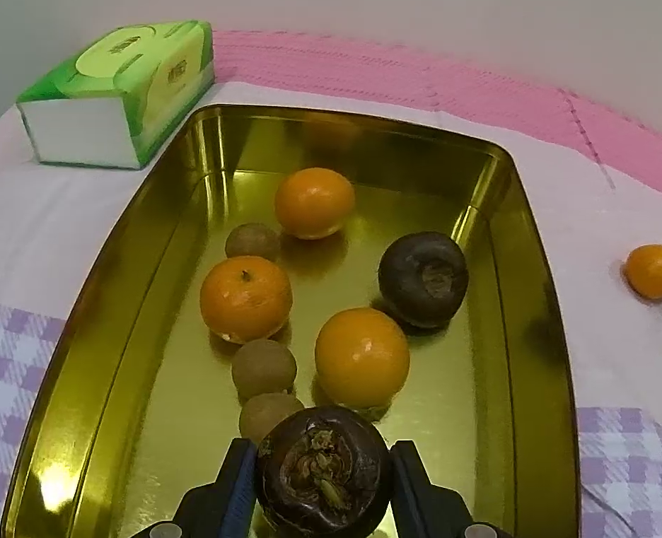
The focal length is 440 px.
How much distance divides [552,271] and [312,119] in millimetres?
164

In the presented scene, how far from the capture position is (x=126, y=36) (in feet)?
0.902

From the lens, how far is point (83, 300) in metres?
0.140

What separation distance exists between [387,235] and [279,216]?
0.060 m

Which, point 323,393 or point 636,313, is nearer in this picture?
point 323,393

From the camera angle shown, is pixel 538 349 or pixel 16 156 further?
pixel 16 156

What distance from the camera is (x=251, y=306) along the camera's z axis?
6.72 inches

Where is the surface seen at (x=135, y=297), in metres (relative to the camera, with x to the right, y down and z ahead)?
(-0.087, 0.011, 0.181)

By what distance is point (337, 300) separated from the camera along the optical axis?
20.7 centimetres

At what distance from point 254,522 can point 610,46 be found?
505mm

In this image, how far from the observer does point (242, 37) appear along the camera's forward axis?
16.71 inches

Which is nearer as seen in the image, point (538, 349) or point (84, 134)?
point (538, 349)

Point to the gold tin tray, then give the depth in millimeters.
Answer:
(93, 353), 148 millimeters

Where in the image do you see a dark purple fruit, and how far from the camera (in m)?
[322, 486], 0.098 m

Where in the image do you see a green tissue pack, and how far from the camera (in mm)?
(117,92), 225 mm

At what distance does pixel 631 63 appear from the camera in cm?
34.7

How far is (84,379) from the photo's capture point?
14.1 centimetres

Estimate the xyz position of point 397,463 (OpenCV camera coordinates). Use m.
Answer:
(0.017, 0.048, 0.099)

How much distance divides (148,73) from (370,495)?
266 millimetres

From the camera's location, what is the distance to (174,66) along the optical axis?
0.890 feet
